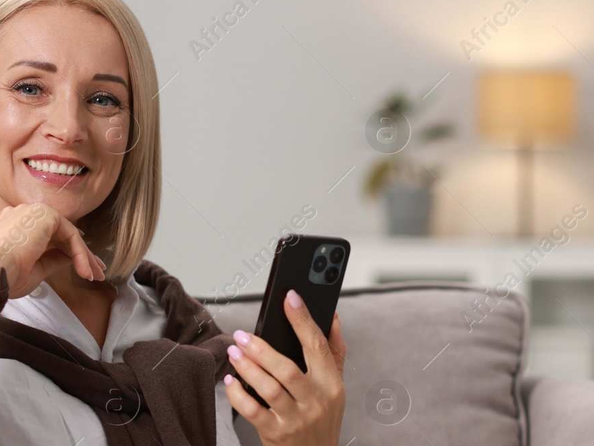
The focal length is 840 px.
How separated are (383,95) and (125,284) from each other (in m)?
2.11

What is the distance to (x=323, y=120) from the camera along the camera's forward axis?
299 centimetres

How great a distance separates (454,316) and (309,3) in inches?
77.4

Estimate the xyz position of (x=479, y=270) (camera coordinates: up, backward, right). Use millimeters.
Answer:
(-151, -2704, 577)

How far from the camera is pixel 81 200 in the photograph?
1.00 meters

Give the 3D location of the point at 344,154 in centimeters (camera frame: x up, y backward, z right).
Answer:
(24, -300, 17)

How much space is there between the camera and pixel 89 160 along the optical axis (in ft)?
3.24

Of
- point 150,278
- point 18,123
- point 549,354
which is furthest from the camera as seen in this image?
point 549,354

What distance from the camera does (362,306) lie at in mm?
1278

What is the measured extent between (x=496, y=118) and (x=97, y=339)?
2122 mm

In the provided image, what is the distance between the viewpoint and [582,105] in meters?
3.22

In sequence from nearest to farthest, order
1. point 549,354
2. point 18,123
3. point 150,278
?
point 18,123 < point 150,278 < point 549,354

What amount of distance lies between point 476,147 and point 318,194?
626mm

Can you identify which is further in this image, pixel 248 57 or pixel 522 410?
pixel 248 57

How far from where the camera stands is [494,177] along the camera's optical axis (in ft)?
10.3

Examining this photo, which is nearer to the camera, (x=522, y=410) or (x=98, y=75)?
(x=98, y=75)

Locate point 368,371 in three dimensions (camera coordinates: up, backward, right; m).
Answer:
(-0.22, -1.21, 0.10)

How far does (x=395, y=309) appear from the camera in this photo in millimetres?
1285

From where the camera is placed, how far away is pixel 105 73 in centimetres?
100

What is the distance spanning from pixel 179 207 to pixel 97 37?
183 cm

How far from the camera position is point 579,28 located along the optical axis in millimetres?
3197

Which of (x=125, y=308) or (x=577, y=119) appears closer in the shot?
(x=125, y=308)

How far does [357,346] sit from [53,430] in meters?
0.52
